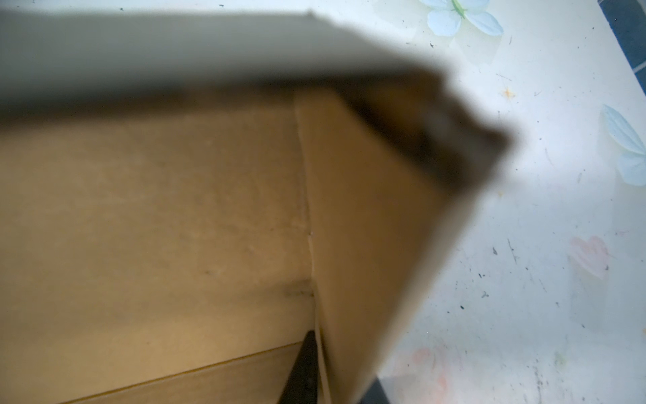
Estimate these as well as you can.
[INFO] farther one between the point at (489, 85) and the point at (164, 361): the point at (489, 85)
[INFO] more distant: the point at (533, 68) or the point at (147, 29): the point at (533, 68)
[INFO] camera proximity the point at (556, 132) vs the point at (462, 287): the point at (462, 287)
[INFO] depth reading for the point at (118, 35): 168 millimeters
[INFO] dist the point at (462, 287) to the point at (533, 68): 235 millimeters
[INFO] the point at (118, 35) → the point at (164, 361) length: 212 millimeters
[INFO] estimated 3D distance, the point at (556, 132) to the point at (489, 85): 76 millimeters
